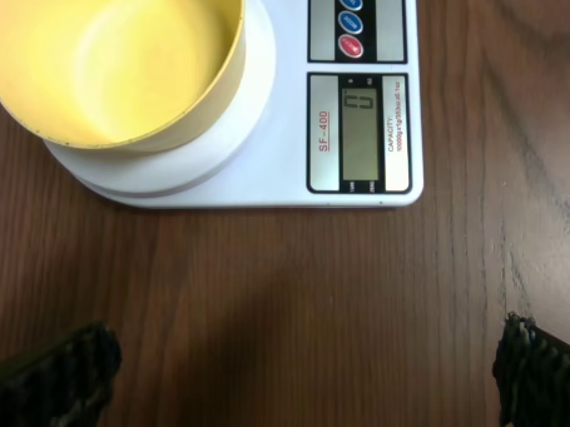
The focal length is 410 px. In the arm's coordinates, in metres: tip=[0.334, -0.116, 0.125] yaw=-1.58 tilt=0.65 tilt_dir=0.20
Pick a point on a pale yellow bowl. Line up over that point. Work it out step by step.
Pale yellow bowl: at (115, 49)
Spot straight below the gripper: (343, 305)
Error right in the image ≈ -0.118 m
Error up in the image ≈ 0.134 m
Image right, in the arm's axes = (cos(yaw), sin(yaw)) = (cos(-1.58), sin(-1.58)) = (-0.009, -1.000)
Image up, in the arm's axes = (-sin(yaw), cos(yaw)) = (1.000, -0.009)
Move = error right * image right + error up * image up = -0.118 * (-0.009, -1.000) + 0.134 * (1.000, -0.009) = (0.135, 0.117) m
Goal = tip + move = (0.334, -0.116) + (0.135, 0.117) = (0.469, 0.001) m
Length of the move = sqrt(0.135^2 + 0.117^2) = 0.179 m
Lined up to begin with (within 0.02 m)? 0.179 >= 0.02, so no
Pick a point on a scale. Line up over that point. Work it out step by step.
Scale: at (311, 144)
Spot straight below the gripper: (343, 305)
Error right in the image ≈ -0.016 m
Error up in the image ≈ 0.085 m
Image right, in the arm's axes = (cos(yaw), sin(yaw)) = (cos(-1.58), sin(-1.58)) = (-0.009, -1.000)
Image up, in the arm's axes = (-sin(yaw), cos(yaw)) = (1.000, -0.009)
Move = error right * image right + error up * image up = -0.016 * (-0.009, -1.000) + 0.085 * (1.000, -0.009) = (0.085, 0.015) m
Goal = tip + move = (0.334, -0.116) + (0.085, 0.015) = (0.419, -0.101) m
Length of the move = sqrt(0.085^2 + 0.015^2) = 0.086 m
Lined up to begin with (within 0.02 m)? 0.086 >= 0.02, so no
